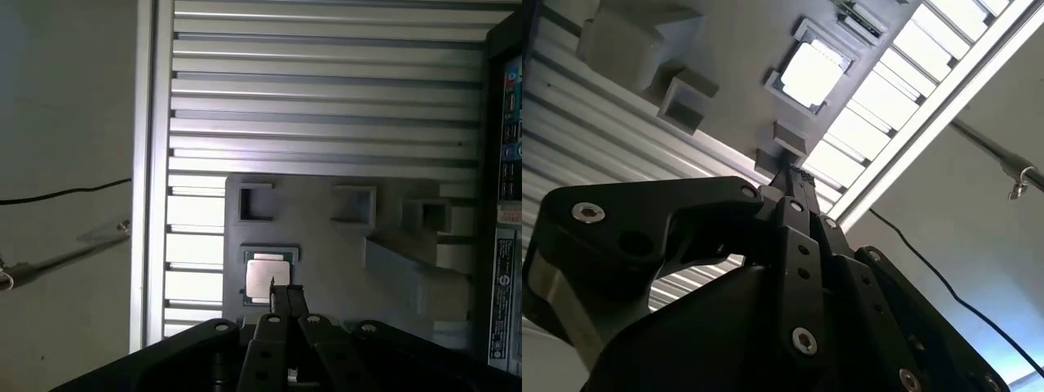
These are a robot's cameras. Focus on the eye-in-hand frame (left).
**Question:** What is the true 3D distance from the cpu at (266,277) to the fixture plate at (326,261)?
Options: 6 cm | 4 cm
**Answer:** 6 cm

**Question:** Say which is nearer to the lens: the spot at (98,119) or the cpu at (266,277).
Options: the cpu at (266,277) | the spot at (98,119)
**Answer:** the cpu at (266,277)

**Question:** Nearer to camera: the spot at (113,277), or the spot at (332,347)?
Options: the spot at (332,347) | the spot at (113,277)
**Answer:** the spot at (332,347)

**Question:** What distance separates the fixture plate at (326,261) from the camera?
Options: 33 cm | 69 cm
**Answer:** 33 cm

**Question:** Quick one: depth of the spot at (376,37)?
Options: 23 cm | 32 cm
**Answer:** 32 cm

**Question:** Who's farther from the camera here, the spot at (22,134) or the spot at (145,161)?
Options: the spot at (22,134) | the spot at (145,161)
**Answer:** the spot at (22,134)

